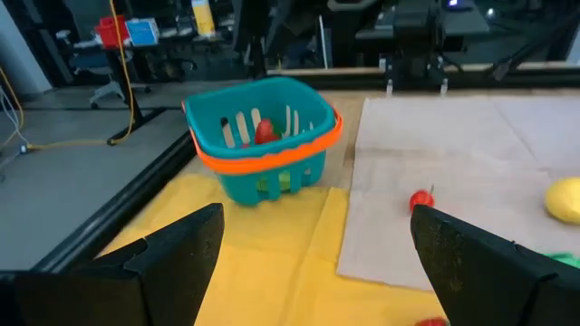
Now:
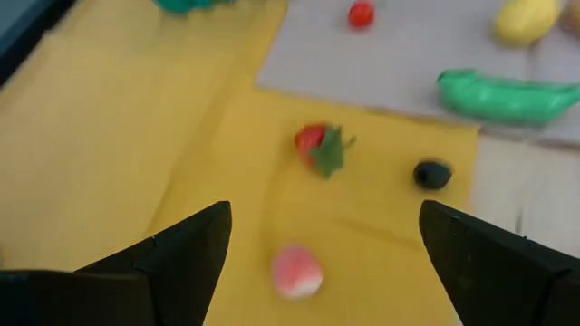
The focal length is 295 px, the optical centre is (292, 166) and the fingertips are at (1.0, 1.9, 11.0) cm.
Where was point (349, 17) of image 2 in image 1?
[410, 204]
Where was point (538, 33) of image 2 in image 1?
out of view
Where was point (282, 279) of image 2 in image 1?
out of view
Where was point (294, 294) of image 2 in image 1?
out of view
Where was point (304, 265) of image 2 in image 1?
out of view
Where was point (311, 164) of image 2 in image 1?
out of view
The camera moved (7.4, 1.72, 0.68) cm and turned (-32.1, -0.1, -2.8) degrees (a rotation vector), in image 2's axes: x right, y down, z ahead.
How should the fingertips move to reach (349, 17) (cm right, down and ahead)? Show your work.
Same point in image 1: (410, 204)
Lens distortion: small
With the camera's turn undone = (410, 204) rotated by (32.1, 0.1, 2.8) degrees = (423, 37)
Parallax in x = 423 − 349 = 74 px
Pixels from centre = 423 − 292 = 131 px
Depth = (focal length × move right − pixels from centre × move ahead) ÷ parallax = (295 × 7.4 − 131 × 0.68) ÷ 74 = (2183 − 89.08) ÷ 74 = 2093.92 ÷ 74 = 28.3 cm
Right of the camera ≈ 5.5 cm
Down from the camera ≈ -14.5 cm
Offset = (right, down, depth) − fingertips = (5.5, -14.5, 28.3) − (1.0, 1.9, 11.0) = (4.5, -16.4, 17.3) cm
Would the fingertips close on that exact spot? no
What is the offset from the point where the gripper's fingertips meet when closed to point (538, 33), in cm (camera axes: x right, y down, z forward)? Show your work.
Same point in image 1: out of view, so can't triangulate
Depth ≈ 23.8 cm
Right of the camera ≈ 20.1 cm
Down from the camera ≈ -10.9 cm
Offset = (right, down, depth) − fingertips = (20.1, -10.9, 23.8) − (1.0, 1.9, 11.0) = (19.1, -12.8, 12.8) cm
Would the fingertips close on that exact spot? no
